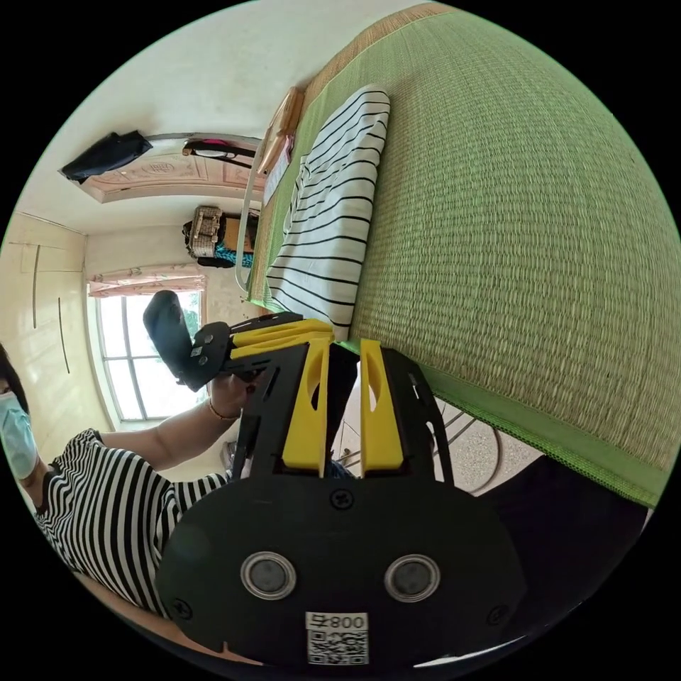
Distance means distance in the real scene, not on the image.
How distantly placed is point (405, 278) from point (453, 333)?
0.239 ft

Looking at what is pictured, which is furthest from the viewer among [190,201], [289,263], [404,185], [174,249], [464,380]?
[174,249]

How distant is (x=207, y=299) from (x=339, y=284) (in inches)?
130.05

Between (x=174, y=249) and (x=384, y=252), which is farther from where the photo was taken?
(x=174, y=249)

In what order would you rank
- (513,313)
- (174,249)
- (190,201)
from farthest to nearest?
(174,249), (190,201), (513,313)

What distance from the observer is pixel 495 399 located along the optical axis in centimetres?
11.2

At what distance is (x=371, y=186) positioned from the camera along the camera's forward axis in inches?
7.79

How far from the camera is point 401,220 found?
180 millimetres

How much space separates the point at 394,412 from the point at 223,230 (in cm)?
280.2

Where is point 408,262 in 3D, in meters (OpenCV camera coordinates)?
(0.062, -0.080, 0.175)

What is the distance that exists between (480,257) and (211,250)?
2801 millimetres

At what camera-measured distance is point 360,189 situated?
0.198 m

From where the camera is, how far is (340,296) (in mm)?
240

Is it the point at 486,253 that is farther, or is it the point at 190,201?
the point at 190,201

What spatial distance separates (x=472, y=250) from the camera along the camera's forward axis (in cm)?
12.2

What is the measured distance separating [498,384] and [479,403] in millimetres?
20

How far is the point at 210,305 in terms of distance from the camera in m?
2.716

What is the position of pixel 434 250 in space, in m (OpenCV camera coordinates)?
(0.079, -0.084, 0.151)

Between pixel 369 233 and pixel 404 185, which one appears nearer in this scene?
pixel 404 185

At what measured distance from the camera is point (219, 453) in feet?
10.811

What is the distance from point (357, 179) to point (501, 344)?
0.782ft

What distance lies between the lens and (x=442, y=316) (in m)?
0.149

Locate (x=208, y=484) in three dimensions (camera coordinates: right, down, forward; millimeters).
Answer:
(-312, 318, 329)
